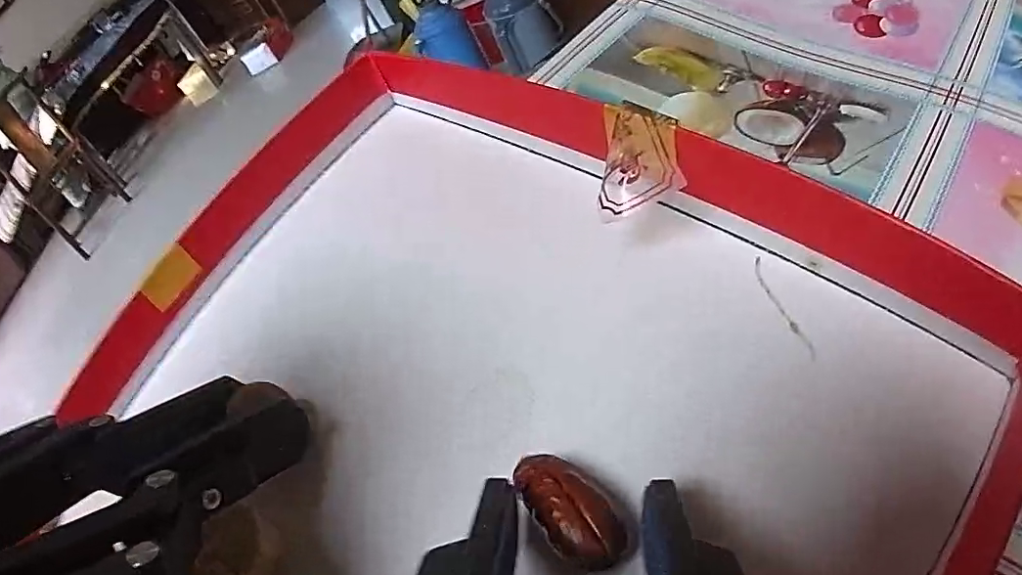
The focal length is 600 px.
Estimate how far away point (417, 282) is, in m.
0.184
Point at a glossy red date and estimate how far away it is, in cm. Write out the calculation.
Pixel: (569, 509)
Edge pixels: (541, 528), (607, 490)
Size in the image = sqrt((607 - 541)**2 + (528 - 490)**2) = 76 px
True size ~ 1.6 cm
Distance = focal length * true size / size in the image = 600 * 1.6 / 76 = 12.6 cm
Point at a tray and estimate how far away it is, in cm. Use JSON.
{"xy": [830, 237], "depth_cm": 13.8}
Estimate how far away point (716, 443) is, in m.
0.135
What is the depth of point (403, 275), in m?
0.187
